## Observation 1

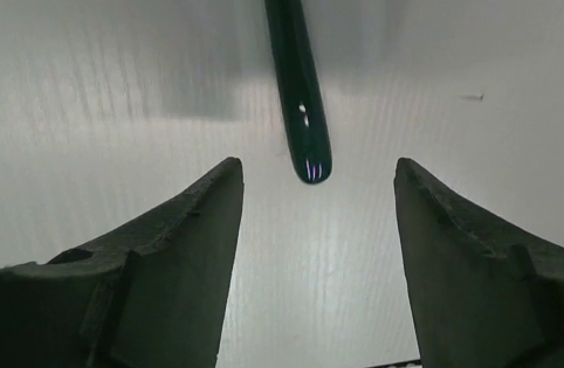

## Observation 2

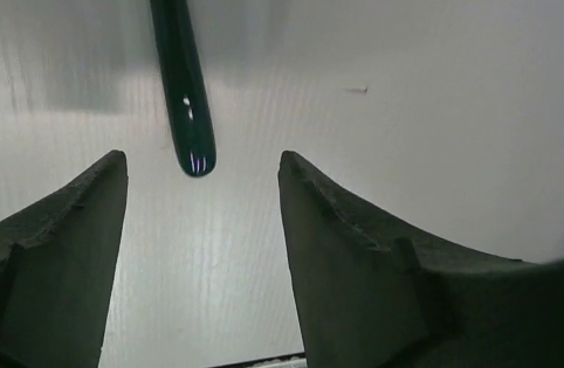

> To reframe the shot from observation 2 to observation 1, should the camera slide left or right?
left
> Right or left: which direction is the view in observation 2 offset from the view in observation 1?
right
